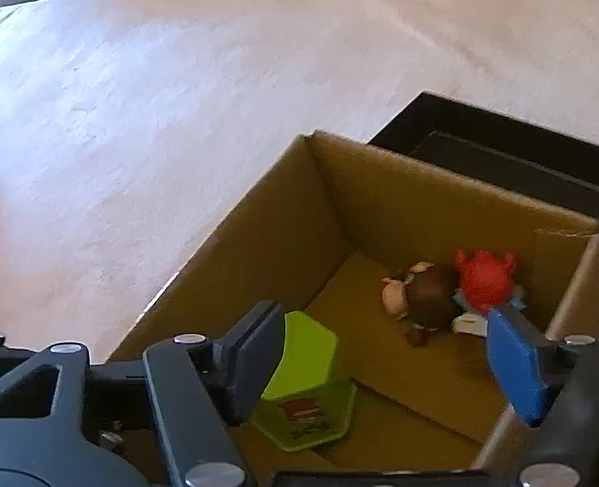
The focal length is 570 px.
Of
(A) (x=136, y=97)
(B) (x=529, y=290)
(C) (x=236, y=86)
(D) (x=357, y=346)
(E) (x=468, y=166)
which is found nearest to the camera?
(B) (x=529, y=290)

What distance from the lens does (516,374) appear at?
99 mm

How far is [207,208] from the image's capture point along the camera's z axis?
1.270 feet

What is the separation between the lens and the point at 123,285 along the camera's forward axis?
367 mm

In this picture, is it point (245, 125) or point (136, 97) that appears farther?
point (136, 97)

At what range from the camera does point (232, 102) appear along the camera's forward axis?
1.504 ft

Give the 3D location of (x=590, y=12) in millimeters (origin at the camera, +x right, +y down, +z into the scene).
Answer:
(221, -176, 369)

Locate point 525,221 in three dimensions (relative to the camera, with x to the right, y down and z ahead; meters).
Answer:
(0.083, -0.007, 0.198)

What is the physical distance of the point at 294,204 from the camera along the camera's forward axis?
0.261 meters

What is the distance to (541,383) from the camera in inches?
3.43

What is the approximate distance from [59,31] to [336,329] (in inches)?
26.59

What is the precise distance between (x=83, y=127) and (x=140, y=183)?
5.72 inches

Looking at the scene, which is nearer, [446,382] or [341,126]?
[446,382]

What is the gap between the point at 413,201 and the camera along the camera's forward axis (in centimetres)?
23.6

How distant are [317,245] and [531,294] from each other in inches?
4.31

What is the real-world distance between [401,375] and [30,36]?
0.791 metres

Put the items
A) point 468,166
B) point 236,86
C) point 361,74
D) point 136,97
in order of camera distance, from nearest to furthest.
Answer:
1. point 468,166
2. point 361,74
3. point 236,86
4. point 136,97

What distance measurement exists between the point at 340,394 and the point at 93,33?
61.9 centimetres

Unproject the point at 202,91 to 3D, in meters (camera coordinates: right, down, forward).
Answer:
(-0.088, -0.132, 0.485)

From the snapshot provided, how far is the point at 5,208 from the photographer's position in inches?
19.20

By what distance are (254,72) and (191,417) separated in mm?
437

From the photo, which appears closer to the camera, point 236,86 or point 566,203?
point 566,203

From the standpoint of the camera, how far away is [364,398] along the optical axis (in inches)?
10.13
